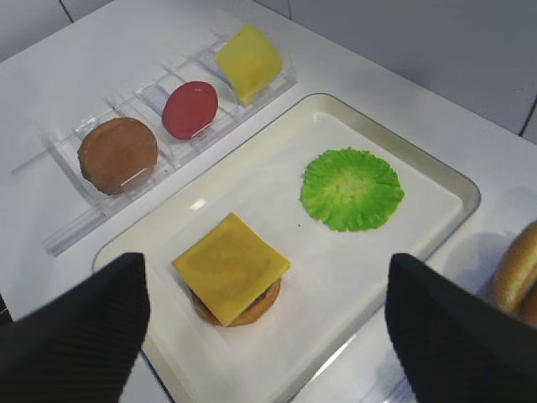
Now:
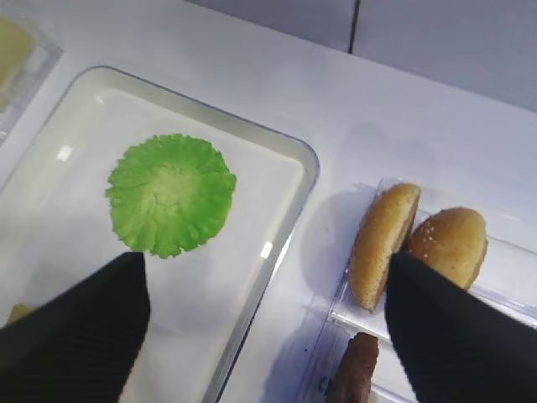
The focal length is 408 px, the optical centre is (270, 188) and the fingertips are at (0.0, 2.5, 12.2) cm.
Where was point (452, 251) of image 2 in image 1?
out of view
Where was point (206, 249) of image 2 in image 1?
[366, 235]
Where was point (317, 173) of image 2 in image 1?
[477, 206]
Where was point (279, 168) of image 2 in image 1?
[441, 198]
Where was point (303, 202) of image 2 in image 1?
[457, 226]
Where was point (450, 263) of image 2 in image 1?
out of view
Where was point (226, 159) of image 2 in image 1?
[399, 178]
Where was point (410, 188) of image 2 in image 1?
out of view
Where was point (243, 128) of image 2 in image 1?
[420, 160]
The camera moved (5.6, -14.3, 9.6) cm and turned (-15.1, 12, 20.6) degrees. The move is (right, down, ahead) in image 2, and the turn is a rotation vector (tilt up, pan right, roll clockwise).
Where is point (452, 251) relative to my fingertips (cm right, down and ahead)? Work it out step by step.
Match in image 1: out of view, so can't triangulate
Estimated depth ~ 24.9 cm
Right of the camera = (x - centre x) * depth / focal length = (452 - 270) * 24.9 / 408 = 11.1 cm
Down from the camera = (y - centre y) * depth / focal length = (251 - 188) * 24.9 / 408 = 3.8 cm
Offset = (right, down, depth) - fingertips = (11.1, 3.8, 24.9) - (0.0, 2.5, 12.2) = (11.1, 1.3, 12.7) cm
Between the fingers? no
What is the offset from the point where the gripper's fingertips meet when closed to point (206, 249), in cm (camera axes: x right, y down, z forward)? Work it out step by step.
Match in image 1: (366, 235)
Lens distortion: small
Without the rotation = (366, 235) rotated by (15.1, -12, -20.6) degrees = (272, 108)
Parallax in y = 108 - 249 = -141 px
Pixels from centre = 108 - 188 = -80 px
Depth = (focal length * move down - pixels from centre * move ahead) / parallax = (408 * (-14.3) - (-80) * 9.6) / (-141) = (-5834.4 - (-768)) / (-141) = -5066.4 / (-141) = 35.9 cm
Right of the camera = (x - centre x) * depth / focal length = (206 - 270) * 35.9 / 408 = -5.6 cm
Down from the camera = (y - centre y) * depth / focal length = (249 - 188) * 35.9 / 408 = 5.4 cm
Offset = (right, down, depth) - fingertips = (-5.6, 5.4, 35.9) - (0.0, 2.5, 12.2) = (-5.6, 2.9, 23.7) cm
Between the fingers? no
